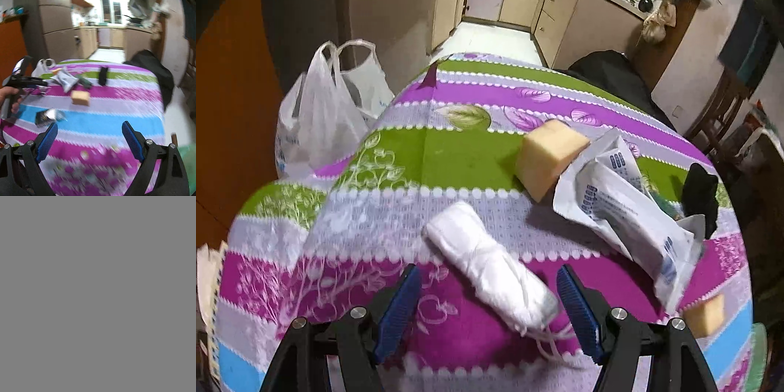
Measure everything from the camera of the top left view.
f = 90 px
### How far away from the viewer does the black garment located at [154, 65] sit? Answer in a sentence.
Measured from the camera, the black garment located at [154, 65] is 101.9 cm away.

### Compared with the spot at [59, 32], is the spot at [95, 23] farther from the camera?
Yep.

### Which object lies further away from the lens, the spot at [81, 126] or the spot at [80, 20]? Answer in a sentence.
Of the spot at [81, 126] and the spot at [80, 20], the camera is farther from the spot at [80, 20].

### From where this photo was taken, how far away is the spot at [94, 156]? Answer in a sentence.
In this image, the depth of the spot at [94, 156] is roughly 16.2 cm.

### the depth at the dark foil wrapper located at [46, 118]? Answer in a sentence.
Relative to the camera, the dark foil wrapper located at [46, 118] sits at a depth of 21.6 cm.

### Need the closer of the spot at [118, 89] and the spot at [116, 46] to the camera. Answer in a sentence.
Between the spot at [118, 89] and the spot at [116, 46], the lens is nearest to the spot at [118, 89].

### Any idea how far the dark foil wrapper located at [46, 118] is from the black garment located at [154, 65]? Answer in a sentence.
Measured point to point, the dark foil wrapper located at [46, 118] and the black garment located at [154, 65] are 130.4 cm apart.

